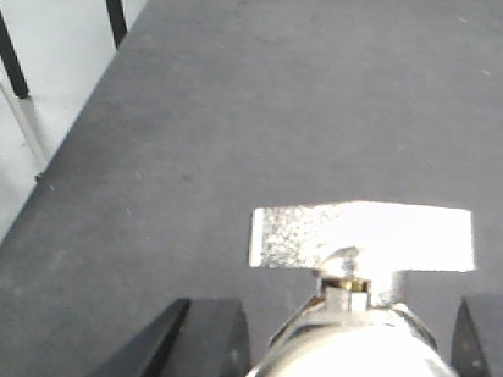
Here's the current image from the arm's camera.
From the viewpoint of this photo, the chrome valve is 0.09 m away.
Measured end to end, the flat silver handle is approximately 0.05 m.
